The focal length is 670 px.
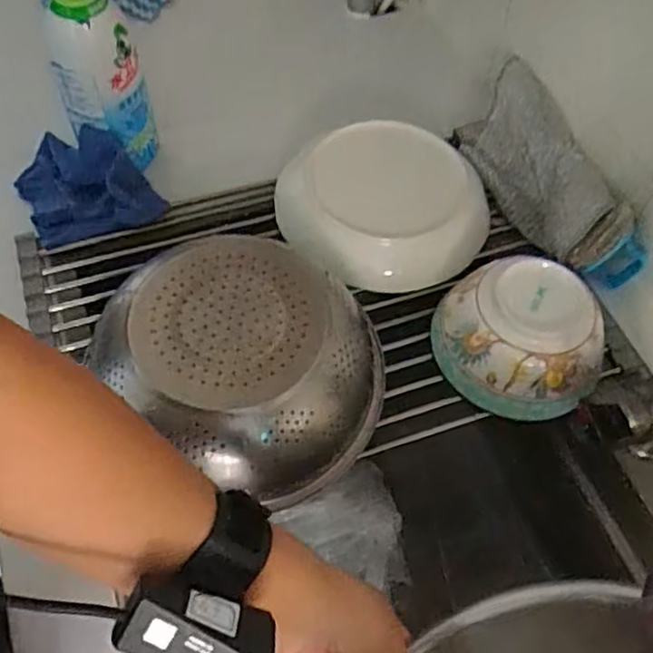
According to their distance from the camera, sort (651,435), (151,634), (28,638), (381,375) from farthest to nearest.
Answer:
(381,375) → (651,435) → (28,638) → (151,634)

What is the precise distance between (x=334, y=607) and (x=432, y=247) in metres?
0.32

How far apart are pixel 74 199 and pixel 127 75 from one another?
12.2 cm

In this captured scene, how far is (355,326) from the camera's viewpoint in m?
0.50

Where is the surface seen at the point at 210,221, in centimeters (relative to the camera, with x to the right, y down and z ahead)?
(-10.8, -9.8, 62.6)

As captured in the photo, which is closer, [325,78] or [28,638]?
[28,638]

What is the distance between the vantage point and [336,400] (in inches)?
18.38

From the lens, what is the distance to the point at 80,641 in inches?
16.37

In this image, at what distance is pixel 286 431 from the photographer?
0.45 meters

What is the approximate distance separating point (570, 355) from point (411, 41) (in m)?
0.46

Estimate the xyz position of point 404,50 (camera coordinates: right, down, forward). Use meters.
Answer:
(0.091, -0.324, 0.787)

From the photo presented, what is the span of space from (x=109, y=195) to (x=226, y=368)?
0.24 meters

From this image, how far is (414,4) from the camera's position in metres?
0.80

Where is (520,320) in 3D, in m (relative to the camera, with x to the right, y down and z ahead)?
(0.145, -0.004, 0.501)

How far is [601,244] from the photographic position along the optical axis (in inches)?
22.12

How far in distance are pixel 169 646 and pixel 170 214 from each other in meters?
0.41

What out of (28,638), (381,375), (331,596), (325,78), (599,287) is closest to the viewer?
(331,596)

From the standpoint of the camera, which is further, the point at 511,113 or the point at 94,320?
the point at 511,113

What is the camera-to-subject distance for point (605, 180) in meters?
0.59

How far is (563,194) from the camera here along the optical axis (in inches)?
24.14

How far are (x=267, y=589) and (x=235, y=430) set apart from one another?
0.12 m

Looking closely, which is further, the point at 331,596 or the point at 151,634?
the point at 331,596

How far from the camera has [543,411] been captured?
52.3cm
